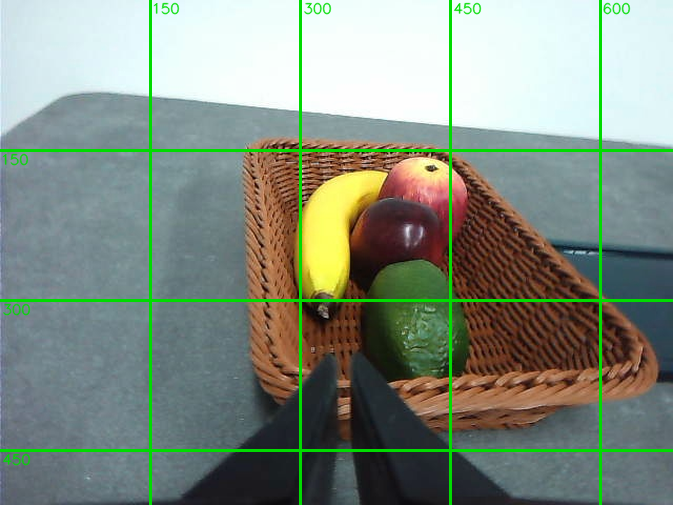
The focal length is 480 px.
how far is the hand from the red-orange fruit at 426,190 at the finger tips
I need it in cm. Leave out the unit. 25
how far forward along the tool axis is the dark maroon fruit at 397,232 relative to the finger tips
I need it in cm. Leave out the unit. 19
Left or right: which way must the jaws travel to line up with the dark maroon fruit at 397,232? right
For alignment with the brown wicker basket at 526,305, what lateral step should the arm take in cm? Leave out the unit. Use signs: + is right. 12
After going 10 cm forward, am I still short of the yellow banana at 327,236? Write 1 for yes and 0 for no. 1
